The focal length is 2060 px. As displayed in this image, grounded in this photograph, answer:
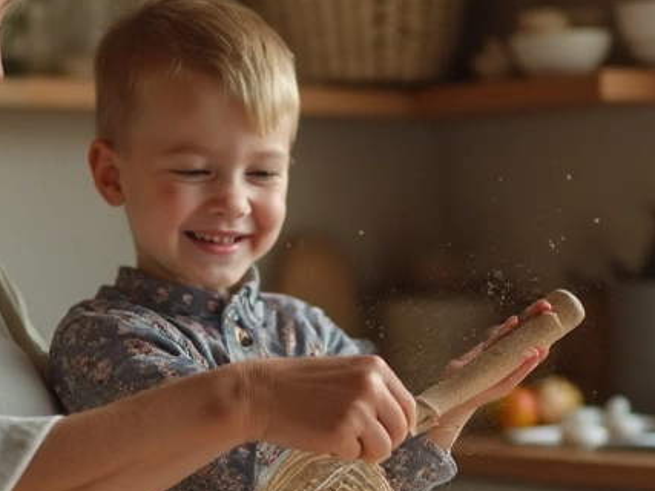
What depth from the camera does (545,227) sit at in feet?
12.9

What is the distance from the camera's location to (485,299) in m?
3.25

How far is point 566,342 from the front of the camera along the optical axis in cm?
369

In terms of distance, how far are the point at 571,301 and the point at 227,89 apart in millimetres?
476

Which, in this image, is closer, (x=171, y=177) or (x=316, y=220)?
(x=171, y=177)

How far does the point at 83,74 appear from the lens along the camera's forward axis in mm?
3658

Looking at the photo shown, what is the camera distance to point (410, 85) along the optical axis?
4018 mm

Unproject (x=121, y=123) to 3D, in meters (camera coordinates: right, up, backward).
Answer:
(-0.20, 0.12, -2.00)

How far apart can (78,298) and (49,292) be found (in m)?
0.06

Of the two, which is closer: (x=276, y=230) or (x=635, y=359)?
(x=276, y=230)

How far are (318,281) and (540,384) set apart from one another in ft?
1.95

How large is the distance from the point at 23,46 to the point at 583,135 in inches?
41.7

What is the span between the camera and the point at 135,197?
1.98 meters

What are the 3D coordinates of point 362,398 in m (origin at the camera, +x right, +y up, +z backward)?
(0.02, -0.11, -1.43)

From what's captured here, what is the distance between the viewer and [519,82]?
3.73 m

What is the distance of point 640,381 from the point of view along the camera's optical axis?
3645 mm

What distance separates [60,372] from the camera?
1.93 metres

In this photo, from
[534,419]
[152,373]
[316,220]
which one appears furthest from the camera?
[316,220]

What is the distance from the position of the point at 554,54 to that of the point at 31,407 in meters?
1.93

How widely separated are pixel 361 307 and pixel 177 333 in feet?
6.19

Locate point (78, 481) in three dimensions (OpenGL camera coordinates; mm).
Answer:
(-174, -165, -1439)

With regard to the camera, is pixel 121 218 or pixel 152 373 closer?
pixel 152 373

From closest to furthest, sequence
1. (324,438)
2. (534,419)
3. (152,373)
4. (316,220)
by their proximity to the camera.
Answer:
1. (324,438)
2. (152,373)
3. (534,419)
4. (316,220)
